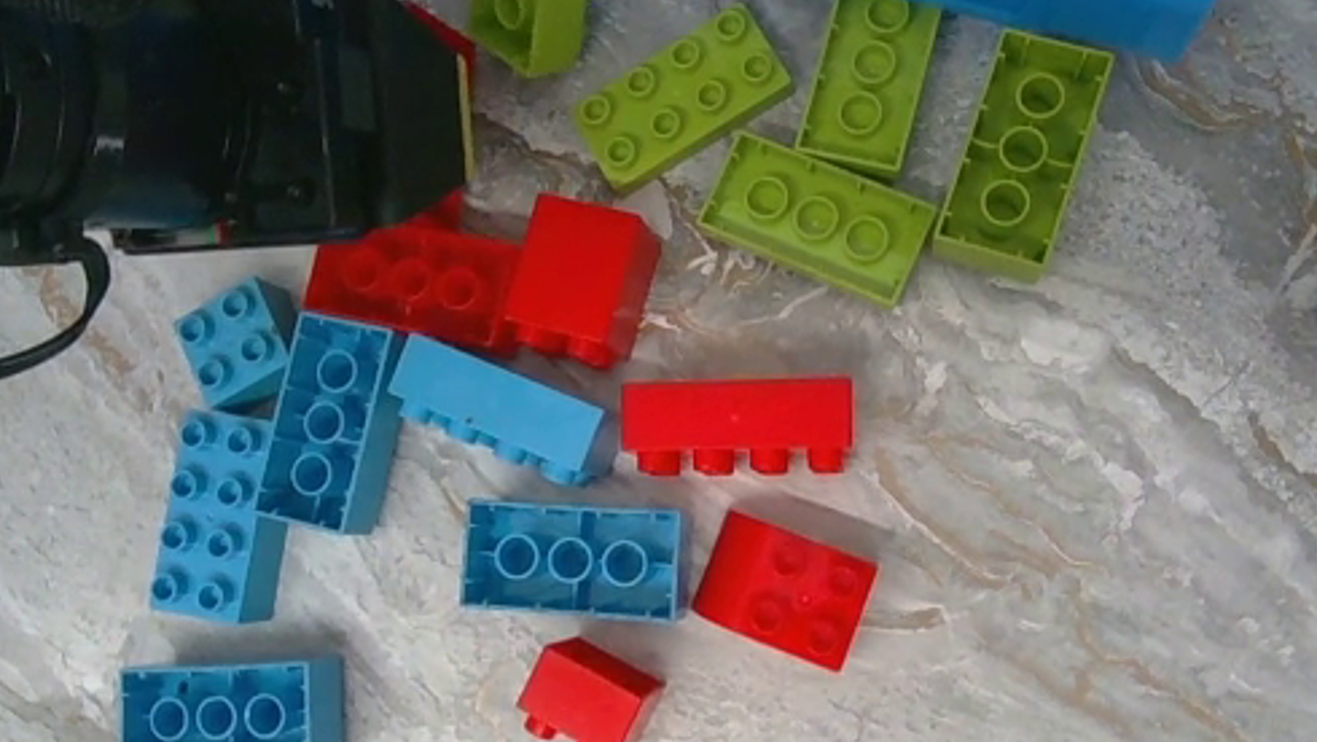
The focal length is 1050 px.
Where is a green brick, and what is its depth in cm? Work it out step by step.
Position in the image: (702, 87)
Opposite edges: (594, 152), (770, 44)
Size in pixels = sqrt((770 - 594)^2 + (152 - 44)^2) = 206 px
Actual size ≈ 6.3 cm
Distance from the camera = focal length * actual size / size in pixels = 1050 * 6.3 / 206 = 32.1 cm
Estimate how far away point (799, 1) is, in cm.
32.9
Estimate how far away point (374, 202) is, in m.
0.265
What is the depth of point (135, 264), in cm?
36.0
